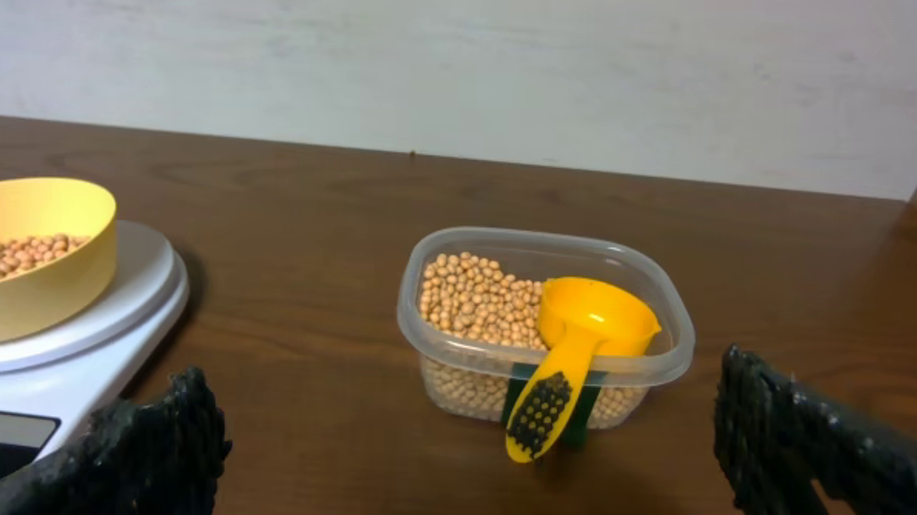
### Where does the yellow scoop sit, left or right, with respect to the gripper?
Right.

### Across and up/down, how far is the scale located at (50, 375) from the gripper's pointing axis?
Go 21.6 centimetres left and 10.6 centimetres down.

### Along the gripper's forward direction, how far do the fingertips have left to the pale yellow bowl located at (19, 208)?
22.0 centimetres from the fingertips.

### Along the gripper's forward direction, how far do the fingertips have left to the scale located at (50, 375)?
13.5 centimetres more.

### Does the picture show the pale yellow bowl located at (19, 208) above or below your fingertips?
The pale yellow bowl located at (19, 208) appears above the fingertips in the picture.

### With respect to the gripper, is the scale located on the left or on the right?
Left, judging by the image.

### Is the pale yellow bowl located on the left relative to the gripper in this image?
yep

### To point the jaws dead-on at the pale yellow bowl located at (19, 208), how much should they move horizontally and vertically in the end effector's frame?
Go 27.8 centimetres left and 4.4 centimetres down.

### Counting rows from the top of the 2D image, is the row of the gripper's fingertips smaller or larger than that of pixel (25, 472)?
The row number is smaller for the gripper's fingertips.

